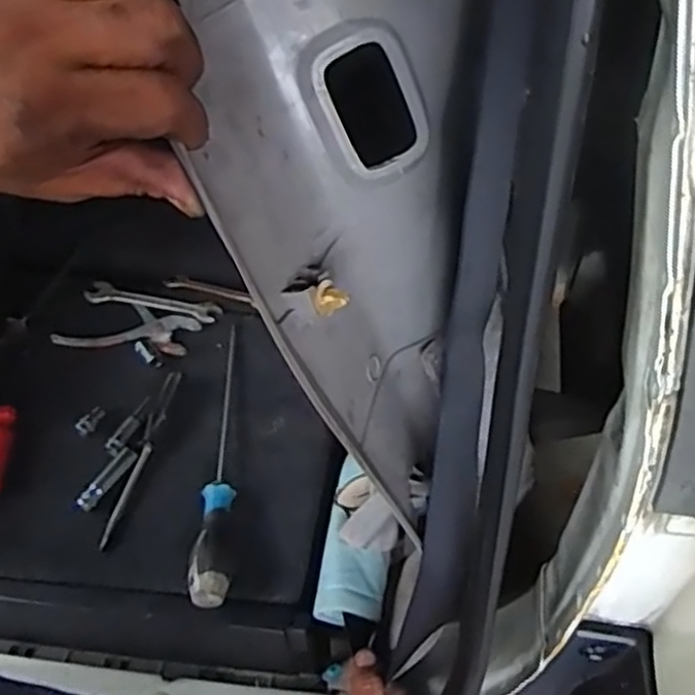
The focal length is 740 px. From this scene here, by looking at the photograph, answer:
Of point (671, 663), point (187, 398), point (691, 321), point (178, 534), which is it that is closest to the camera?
point (691, 321)

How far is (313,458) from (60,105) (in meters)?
0.476

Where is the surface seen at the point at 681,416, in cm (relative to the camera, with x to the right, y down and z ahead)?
(14.3, 2.9, 31.0)

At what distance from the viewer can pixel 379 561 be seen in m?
0.640

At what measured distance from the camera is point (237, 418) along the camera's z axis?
0.711m

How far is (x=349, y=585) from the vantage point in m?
0.622

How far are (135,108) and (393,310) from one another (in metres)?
0.208

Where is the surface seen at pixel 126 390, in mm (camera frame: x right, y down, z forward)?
(-217, 43, 727)

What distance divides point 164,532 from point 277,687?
173 mm

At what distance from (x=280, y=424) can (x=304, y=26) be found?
1.406 feet

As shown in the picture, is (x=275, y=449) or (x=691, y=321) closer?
(x=691, y=321)

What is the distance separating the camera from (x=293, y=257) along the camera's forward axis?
0.373 m

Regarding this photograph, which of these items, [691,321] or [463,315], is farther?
[463,315]

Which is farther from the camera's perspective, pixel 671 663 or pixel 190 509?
pixel 190 509

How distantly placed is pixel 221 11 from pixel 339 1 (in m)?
0.056

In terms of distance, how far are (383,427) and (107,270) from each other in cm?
50.9

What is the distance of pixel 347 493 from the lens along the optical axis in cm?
67.0

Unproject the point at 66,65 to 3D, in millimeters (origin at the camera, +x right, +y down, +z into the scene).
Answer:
(-100, -100, 268)

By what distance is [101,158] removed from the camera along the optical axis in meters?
0.314

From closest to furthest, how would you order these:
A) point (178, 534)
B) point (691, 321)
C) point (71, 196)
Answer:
point (691, 321) < point (71, 196) < point (178, 534)

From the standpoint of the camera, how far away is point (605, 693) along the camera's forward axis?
492 mm

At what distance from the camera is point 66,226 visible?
838mm

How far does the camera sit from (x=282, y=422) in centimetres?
71.6
